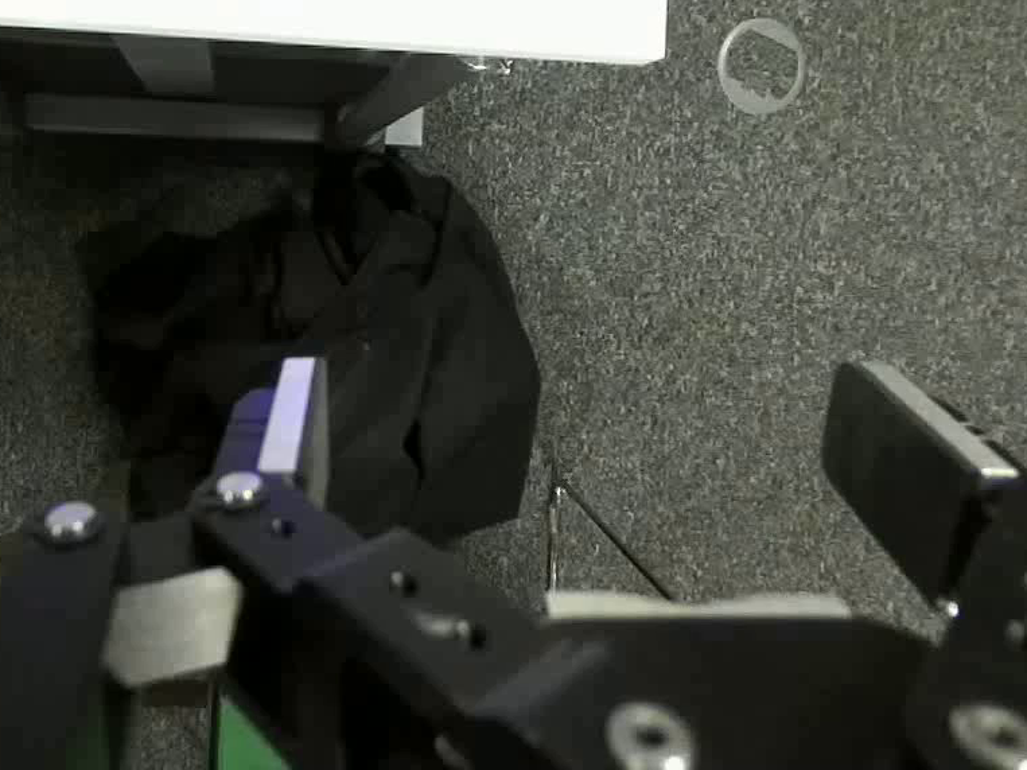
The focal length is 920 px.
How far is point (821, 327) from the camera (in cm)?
140.6
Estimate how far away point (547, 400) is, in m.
1.334
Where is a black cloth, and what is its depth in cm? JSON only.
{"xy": [360, 280], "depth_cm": 115.7}
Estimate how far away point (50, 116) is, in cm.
115.4
